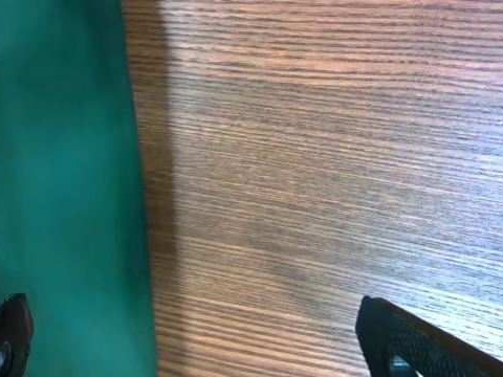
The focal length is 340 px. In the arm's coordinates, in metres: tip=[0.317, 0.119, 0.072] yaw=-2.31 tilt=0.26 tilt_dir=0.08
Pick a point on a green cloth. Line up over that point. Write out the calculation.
Green cloth: at (8, 216)
Where the gripper would land: (234, 215)
Error right in the picture ≈ -0.116 m
Error up in the picture ≈ -0.002 m
Picture right, in the arm's axes = (cos(yaw), sin(yaw)) = (cos(-2.31), sin(-2.31)) = (-0.674, -0.739)
Picture up, in the arm's axes = (-sin(yaw), cos(yaw)) = (0.739, -0.674)
Move = error right · picture right + error up · picture up = -0.116 · (-0.674, -0.739) + (-0.002) · (0.739, -0.674) = (0.077, 0.087) m
Target = tip + move = (0.317, 0.119) + (0.077, 0.087) = (0.394, 0.206) m
Distance to move = √(0.077² + 0.087²) = 0.116 m
Already lined up (within 0.02 m)? 0.116 ≥ 0.02, so no
